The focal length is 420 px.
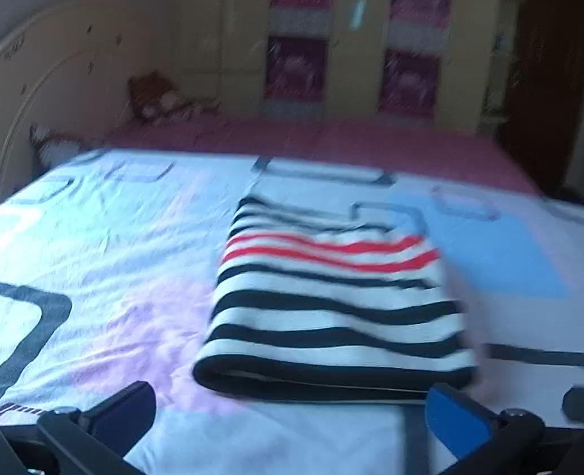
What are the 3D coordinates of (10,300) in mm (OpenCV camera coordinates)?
(-281, 54, 346)

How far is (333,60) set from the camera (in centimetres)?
241.5

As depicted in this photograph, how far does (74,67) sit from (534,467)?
5.198 ft

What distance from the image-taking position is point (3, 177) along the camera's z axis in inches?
37.96

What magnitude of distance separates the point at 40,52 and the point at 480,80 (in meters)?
2.468

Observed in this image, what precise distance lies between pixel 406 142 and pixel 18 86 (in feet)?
5.016

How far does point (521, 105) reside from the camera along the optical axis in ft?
9.254

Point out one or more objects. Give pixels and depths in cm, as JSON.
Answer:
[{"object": "dark door", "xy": [556, 56], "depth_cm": 259.7}, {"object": "cream rounded headboard", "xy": [38, 91], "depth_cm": 107.2}, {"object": "patterned bedsheet", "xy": [88, 254], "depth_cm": 43.2}, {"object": "wardrobe", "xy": [353, 17], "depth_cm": 227.6}, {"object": "pink cover", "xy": [331, 141], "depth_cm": 171.7}]

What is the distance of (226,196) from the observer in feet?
1.962

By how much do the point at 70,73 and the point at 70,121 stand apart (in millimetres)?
172

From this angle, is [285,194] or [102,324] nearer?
[102,324]

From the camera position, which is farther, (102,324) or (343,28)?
(343,28)

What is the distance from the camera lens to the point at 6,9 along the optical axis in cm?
88.4

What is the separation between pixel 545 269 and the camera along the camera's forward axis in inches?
19.40

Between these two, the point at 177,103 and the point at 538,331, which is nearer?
the point at 538,331

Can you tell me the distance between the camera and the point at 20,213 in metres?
0.500

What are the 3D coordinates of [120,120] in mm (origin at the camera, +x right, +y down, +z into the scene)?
(-748, -532, 1694)

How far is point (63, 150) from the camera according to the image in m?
1.106
